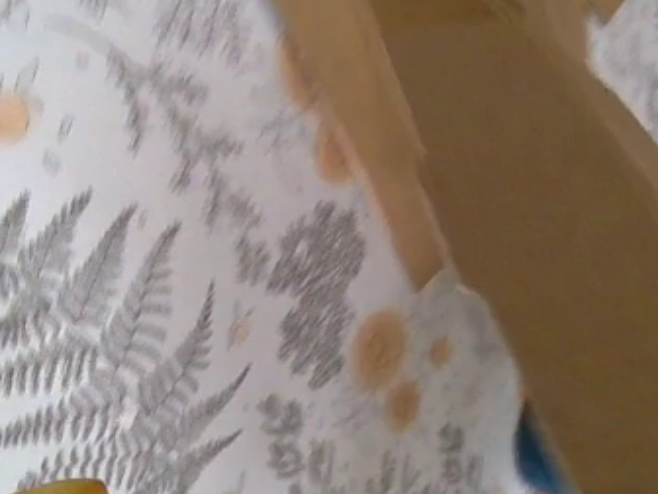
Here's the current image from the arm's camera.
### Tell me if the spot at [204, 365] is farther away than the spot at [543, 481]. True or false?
false

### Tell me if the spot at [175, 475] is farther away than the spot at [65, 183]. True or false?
true

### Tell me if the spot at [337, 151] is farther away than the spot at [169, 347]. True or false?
true

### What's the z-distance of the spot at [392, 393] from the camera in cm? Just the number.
39.7

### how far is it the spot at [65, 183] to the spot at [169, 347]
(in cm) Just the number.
7.6

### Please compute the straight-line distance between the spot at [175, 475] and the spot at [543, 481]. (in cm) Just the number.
29.7

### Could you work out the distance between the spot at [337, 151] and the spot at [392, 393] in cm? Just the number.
13.4

